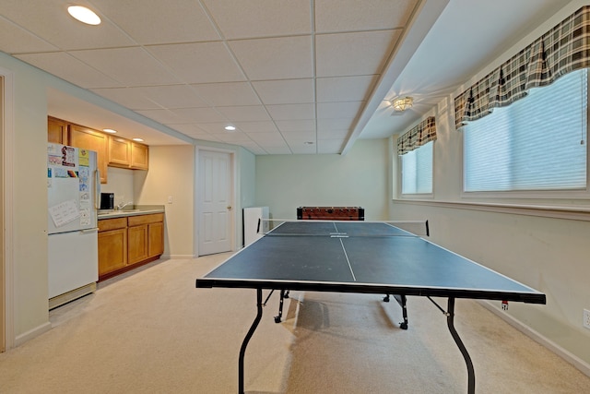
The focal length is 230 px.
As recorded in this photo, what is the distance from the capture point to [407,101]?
299 cm

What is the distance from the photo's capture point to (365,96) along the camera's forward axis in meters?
2.41

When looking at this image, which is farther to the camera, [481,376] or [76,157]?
[76,157]

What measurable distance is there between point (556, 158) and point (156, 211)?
196 inches

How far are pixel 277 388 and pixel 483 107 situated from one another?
9.67 feet

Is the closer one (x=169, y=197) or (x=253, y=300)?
(x=253, y=300)

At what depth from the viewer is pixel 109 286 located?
116 inches

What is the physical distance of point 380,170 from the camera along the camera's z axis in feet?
17.5

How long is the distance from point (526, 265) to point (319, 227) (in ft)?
6.20

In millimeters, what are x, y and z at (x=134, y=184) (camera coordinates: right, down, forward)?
(-2986, -240, 4250)

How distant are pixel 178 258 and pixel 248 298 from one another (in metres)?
2.26

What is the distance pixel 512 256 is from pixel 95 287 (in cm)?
443

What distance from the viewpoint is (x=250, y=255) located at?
1516 mm

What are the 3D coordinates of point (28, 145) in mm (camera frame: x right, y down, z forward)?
(-2140, -414, 1836)

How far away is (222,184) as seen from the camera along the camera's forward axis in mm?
4656

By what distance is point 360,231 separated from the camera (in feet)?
8.42

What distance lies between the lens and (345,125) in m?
3.38

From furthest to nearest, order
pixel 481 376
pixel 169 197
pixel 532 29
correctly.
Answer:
pixel 169 197
pixel 532 29
pixel 481 376

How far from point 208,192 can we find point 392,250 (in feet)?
12.1

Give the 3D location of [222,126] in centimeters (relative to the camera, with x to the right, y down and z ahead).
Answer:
(-109, -105, 344)

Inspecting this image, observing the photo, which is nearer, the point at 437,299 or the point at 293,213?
the point at 437,299

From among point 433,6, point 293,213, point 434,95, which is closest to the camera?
point 433,6

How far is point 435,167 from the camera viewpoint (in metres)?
3.39
